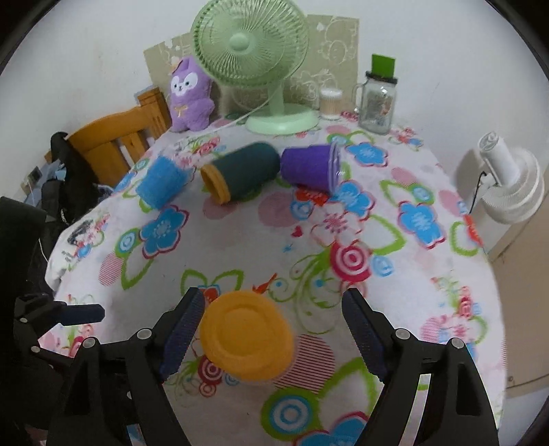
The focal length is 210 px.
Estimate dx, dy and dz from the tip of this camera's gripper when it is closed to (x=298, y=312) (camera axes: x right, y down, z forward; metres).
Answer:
(0.024, 0.041, 0.072)

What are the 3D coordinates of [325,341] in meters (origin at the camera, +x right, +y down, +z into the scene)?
(0.051, 0.103, 0.179)

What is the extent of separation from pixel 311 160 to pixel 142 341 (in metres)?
0.262

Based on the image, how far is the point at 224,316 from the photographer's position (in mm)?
125

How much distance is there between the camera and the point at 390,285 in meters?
0.203

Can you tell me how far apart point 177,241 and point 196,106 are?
390 mm

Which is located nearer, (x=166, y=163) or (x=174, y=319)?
(x=174, y=319)

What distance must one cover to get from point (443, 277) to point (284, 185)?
263mm

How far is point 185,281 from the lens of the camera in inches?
9.23

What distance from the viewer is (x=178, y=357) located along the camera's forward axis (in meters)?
0.075

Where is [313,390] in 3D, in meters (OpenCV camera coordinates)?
(0.037, 0.142, 0.152)

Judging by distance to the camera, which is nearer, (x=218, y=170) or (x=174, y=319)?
(x=174, y=319)

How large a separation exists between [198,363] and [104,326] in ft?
0.512

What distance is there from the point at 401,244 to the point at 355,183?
12.4 cm

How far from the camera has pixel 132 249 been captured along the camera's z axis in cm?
27.2

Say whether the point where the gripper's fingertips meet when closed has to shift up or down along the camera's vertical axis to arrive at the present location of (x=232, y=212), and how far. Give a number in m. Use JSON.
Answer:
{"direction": "up", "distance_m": 0.068}

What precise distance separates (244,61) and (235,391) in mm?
462

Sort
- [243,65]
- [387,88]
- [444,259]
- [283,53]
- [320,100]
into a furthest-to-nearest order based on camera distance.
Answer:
[320,100] > [387,88] > [243,65] > [283,53] > [444,259]

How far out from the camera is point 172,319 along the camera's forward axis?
0.268 ft

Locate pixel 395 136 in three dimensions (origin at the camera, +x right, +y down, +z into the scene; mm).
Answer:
(293, -235, 405)

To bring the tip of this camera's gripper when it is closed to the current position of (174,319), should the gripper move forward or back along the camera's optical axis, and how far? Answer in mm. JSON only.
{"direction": "back", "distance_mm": 47}

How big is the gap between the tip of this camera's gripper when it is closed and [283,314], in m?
0.085

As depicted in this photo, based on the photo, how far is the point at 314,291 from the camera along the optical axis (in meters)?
0.213

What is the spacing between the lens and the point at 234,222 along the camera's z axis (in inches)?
11.13

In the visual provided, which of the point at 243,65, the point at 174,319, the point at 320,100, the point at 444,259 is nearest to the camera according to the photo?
the point at 174,319

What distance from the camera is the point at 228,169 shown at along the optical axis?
0.272 m

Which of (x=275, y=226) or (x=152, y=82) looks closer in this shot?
(x=275, y=226)
